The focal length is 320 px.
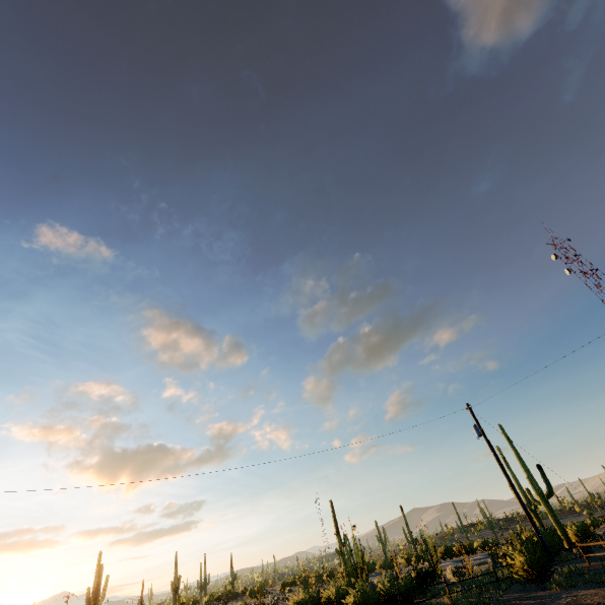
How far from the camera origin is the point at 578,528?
25091mm

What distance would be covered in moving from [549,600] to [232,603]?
213ft

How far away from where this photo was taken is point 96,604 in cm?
3520

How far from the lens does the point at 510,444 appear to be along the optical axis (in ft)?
89.8

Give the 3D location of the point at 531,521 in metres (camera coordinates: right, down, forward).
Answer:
(12.34, 11.92, 17.46)

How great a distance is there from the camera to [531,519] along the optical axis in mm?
17511

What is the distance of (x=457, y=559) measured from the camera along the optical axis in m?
39.8

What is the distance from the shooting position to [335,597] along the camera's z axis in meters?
18.4

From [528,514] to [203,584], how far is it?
88.8 metres

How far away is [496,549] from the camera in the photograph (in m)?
25.5

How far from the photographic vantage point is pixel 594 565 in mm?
16163

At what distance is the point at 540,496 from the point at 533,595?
50.2 feet

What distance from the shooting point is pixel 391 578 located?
49.6 ft

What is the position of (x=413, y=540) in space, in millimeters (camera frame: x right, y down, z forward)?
(20255, 43836, 58858)

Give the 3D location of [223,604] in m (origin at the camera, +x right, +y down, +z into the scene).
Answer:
(-14.25, 54.98, 57.92)
